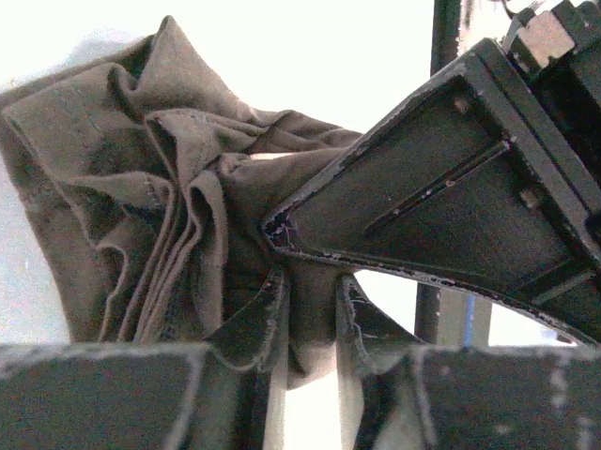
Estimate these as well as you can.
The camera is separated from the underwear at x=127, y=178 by 10.7 cm.
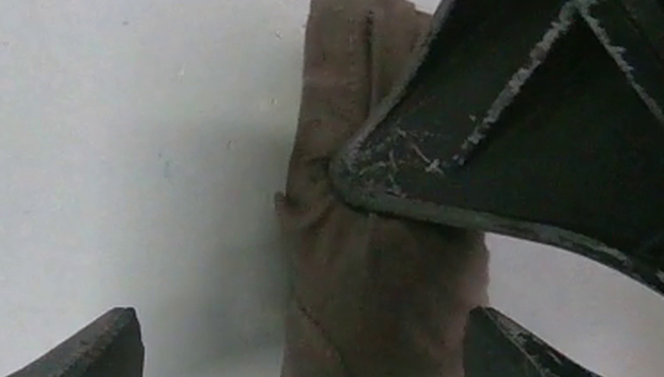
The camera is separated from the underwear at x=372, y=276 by 17.1 cm.
